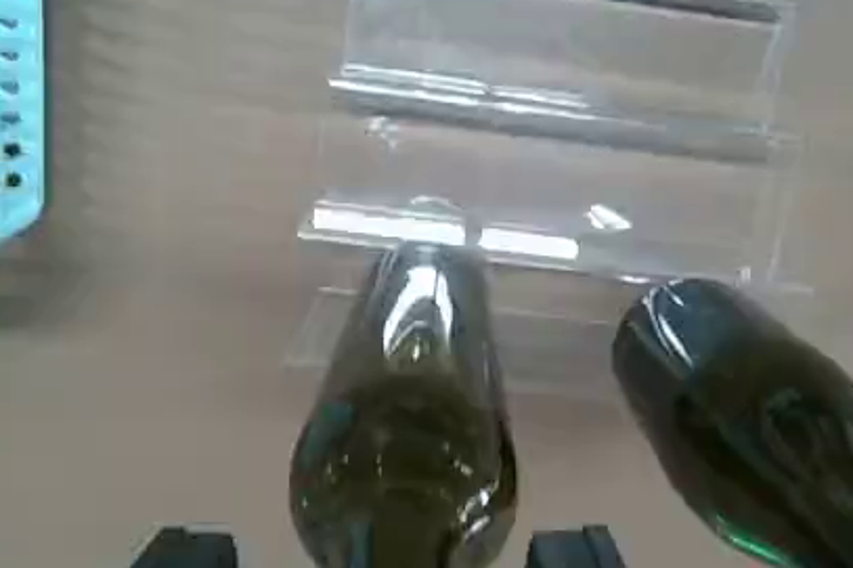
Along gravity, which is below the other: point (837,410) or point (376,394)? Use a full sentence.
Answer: The one that's lower is point (837,410).
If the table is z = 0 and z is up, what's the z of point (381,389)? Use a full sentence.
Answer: Point (381,389) is 13.5 in above the table.
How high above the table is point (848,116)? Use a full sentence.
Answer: Relative to the table, the height of point (848,116) is 0.0 in.
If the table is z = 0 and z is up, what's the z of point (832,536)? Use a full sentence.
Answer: Relative to the table, the height of point (832,536) is 13.8 in.
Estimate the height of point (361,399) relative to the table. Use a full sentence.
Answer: Relative to the table, the height of point (361,399) is 13.6 in.
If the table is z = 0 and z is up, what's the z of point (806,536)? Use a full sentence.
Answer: Point (806,536) is 13.5 in above the table.
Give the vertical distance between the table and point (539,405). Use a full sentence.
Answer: Relative to the table, the height of point (539,405) is 0.0 in.
